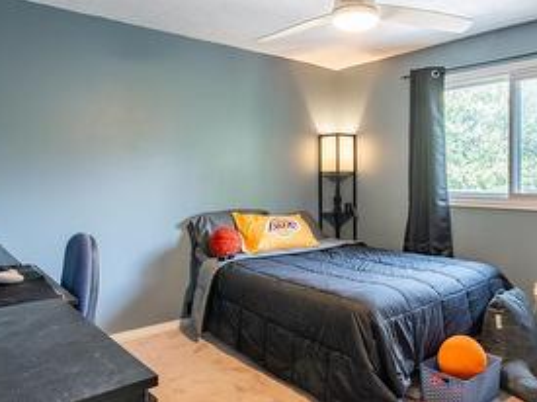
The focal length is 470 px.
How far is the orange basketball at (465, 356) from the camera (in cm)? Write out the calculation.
Edge pixels: (436, 356), (487, 356)
Physical size ≈ 25.9 cm
Size in pixels = 487 − 436 = 51 px
Depth = focal length × physical size ÷ size in pixels = 470 × 25.9 ÷ 51 = 238.7 cm
